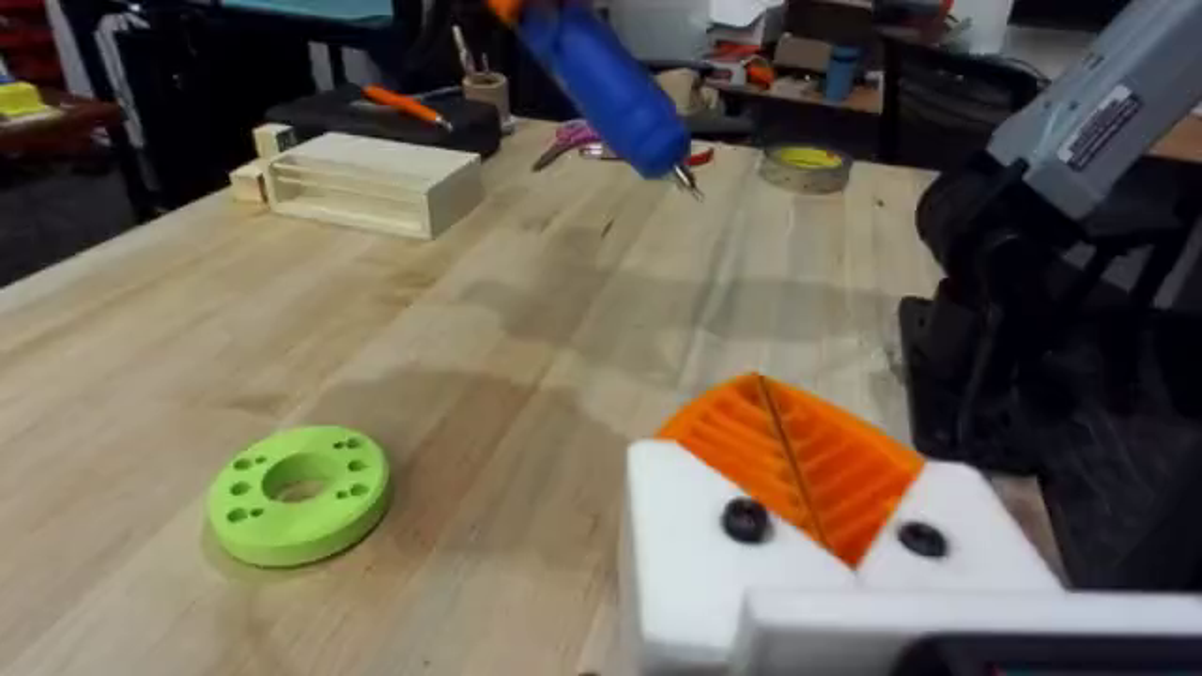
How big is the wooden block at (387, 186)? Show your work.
Real size ≈ 21.1 cm
Edges: (266, 168), (480, 201)
Apparent size = sqrt((480 - 266)^2 + (201 - 168)^2) = 217 px
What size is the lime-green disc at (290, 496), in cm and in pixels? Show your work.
Real size ≈ 8.7 cm
Edges: (209, 496), (387, 496)
Apparent size = 387 - 209 = 178 px
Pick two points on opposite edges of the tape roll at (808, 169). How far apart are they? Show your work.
Real size ≈ 10.6 cm
Edges: (760, 162), (850, 175)
Apparent size = sqrt((850 - 760)^2 + (175 - 162)^2) = 91 px
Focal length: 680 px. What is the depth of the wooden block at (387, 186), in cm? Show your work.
Depth = focal length * real size / apparent size = 680 * 21.1 / 217 = 66.1 cm
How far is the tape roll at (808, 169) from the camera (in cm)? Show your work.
Depth = focal length * real size / apparent size = 680 * 10.6 / 91 = 79.2 cm
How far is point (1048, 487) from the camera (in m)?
0.400
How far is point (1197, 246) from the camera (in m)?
1.797
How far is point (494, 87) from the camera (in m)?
0.871
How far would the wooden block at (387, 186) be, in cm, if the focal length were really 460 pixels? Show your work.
Depth = focal length * real size / apparent size = 460 * 21.1 / 217 = 44.7 cm
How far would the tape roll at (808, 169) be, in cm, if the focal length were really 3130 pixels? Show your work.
Depth = focal length * real size / apparent size = 3130 * 10.6 / 91 = 364.6 cm
